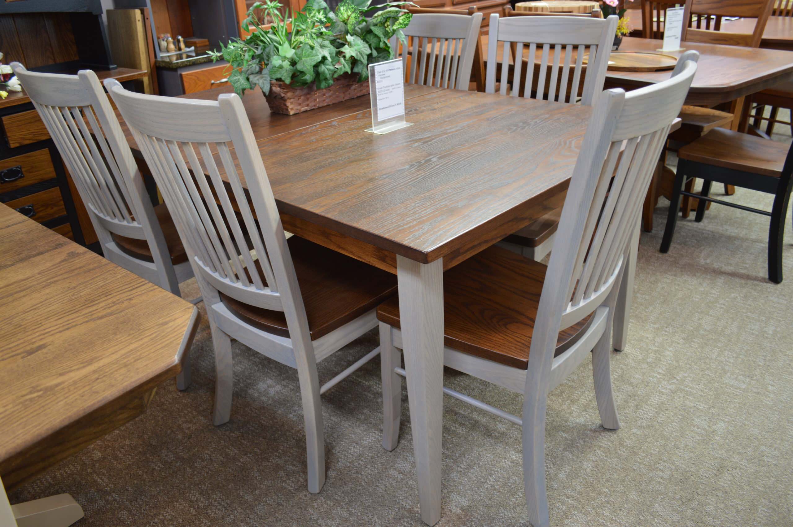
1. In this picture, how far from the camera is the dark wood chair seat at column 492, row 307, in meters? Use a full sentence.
The depth of the dark wood chair seat at column 492, row 307 is 1.960 m.
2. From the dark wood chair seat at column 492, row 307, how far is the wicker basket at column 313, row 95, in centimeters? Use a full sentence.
The actual distance between the dark wood chair seat at column 492, row 307 and the wicker basket at column 313, row 95 is close to 99.6 cm.
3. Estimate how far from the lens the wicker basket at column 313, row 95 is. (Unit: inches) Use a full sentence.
The wicker basket at column 313, row 95 sits 99.8 in from the camera.
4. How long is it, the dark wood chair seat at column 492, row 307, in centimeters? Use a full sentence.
The true length of the dark wood chair seat at column 492, row 307, not its pixel size, is 51.5 cm.
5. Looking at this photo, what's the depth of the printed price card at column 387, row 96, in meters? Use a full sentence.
From where the picture was taken, the printed price card at column 387, row 96 is about 2.254 m away.
